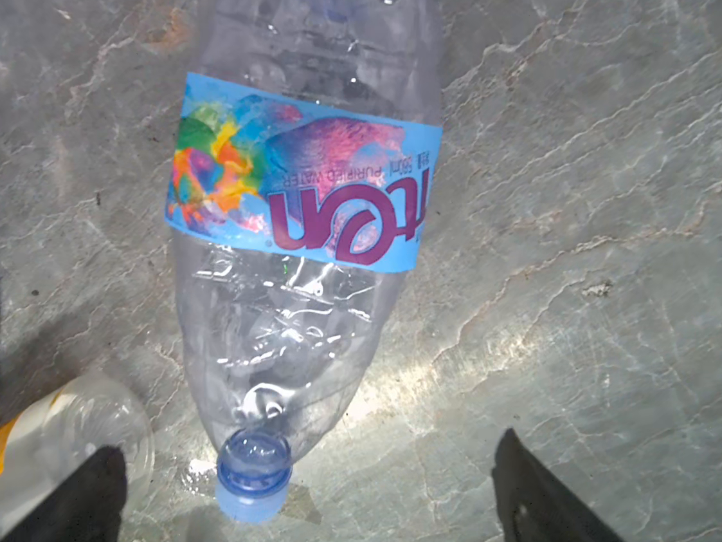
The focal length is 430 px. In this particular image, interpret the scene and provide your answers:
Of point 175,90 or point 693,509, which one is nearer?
point 175,90

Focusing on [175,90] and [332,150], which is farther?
[175,90]

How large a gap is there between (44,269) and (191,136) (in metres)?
0.125

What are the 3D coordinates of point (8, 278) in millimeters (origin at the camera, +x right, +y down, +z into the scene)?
(-173, 3, 194)

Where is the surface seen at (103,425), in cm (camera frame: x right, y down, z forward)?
(-11.2, 6.2, 18.3)

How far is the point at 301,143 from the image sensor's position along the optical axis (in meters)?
0.128

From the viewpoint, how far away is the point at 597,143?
7.03 inches

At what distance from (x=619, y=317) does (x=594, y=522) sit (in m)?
0.139

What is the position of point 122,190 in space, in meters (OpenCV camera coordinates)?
(-0.109, -0.035, 0.183)

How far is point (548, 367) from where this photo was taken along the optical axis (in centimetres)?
20.4

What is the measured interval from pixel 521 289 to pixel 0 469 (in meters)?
0.219

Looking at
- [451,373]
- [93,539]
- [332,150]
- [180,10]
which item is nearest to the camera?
[93,539]

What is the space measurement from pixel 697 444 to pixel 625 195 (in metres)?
0.109

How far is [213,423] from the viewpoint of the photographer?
163 millimetres

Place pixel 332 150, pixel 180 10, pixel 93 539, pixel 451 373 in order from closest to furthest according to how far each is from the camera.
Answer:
pixel 93 539 < pixel 332 150 < pixel 180 10 < pixel 451 373

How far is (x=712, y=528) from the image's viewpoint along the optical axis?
0.225 meters

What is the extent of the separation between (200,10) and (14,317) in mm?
166

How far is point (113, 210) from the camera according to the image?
185 millimetres

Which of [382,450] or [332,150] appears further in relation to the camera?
[382,450]

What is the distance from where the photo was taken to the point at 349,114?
12.4 centimetres

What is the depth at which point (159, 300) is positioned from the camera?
0.646 feet

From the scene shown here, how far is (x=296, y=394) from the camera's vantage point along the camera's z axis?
6.24 inches

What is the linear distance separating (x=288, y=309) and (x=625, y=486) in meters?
0.175
